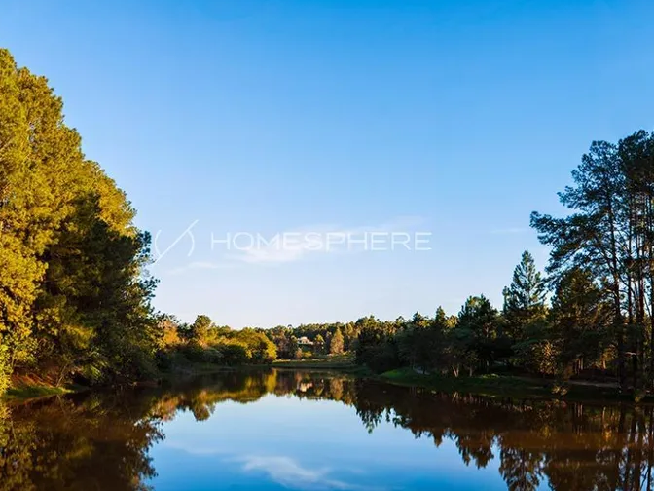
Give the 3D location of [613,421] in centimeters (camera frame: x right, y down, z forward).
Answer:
(1189, 731, 2464)

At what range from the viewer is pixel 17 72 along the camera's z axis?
33482 millimetres

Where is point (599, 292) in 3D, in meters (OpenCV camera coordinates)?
(16.28, 2.82, 35.34)

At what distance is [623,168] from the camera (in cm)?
3478

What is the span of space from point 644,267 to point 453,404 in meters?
13.6

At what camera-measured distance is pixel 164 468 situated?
13690mm

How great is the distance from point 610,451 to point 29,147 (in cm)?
3050

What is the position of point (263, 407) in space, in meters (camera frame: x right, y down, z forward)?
(-3.59, 9.06, 31.83)

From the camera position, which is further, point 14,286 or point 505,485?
point 14,286

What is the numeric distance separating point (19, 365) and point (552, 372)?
38624mm

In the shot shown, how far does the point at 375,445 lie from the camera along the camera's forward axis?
1818 centimetres

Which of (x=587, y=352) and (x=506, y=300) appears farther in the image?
(x=506, y=300)

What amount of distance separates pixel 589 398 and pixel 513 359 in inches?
698

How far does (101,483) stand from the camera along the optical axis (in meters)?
11.6

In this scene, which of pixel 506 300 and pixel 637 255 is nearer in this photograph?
pixel 637 255

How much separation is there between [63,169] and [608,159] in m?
33.5

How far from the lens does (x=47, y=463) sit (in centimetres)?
1332

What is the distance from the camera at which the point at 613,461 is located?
50.6 feet

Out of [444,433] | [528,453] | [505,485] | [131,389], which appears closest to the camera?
[505,485]

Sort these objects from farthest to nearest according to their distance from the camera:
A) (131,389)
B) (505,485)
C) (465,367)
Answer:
(465,367)
(131,389)
(505,485)

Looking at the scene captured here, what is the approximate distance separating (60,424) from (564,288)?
3023 centimetres

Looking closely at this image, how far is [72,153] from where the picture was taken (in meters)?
36.5

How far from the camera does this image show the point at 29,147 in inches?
1214
